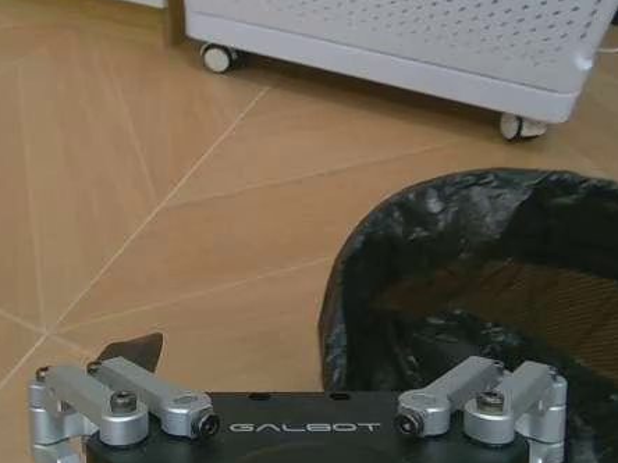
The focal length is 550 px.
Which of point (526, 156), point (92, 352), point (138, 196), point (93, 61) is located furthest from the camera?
point (93, 61)

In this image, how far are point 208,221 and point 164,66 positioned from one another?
37.6 cm

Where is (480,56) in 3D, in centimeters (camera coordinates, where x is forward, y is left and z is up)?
(70.2, -21.5, 22.1)

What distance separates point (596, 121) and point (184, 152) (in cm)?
61.3

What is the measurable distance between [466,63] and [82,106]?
53.9cm

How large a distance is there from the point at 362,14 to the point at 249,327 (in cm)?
44.1

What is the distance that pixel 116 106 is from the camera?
30.85 inches

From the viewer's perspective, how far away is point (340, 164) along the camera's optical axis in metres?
0.725

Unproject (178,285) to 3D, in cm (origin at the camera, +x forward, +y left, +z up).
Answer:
(56.0, 13.5, -5.6)

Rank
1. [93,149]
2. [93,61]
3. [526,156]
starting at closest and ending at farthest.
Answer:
[93,149]
[526,156]
[93,61]

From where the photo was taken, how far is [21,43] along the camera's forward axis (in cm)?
89.0

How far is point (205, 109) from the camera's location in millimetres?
796

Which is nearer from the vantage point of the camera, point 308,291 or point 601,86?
point 308,291

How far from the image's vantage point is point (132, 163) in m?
0.693

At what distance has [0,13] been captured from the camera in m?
0.963

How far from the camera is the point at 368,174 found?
28.15 inches

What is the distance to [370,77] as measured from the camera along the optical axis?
2.527ft

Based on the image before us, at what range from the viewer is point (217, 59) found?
846 millimetres

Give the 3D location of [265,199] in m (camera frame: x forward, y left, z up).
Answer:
(0.664, 0.054, 0.039)

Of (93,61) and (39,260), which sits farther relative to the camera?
(93,61)

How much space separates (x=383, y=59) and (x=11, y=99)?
1.789 feet

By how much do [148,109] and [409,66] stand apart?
37.5cm

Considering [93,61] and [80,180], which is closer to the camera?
[80,180]
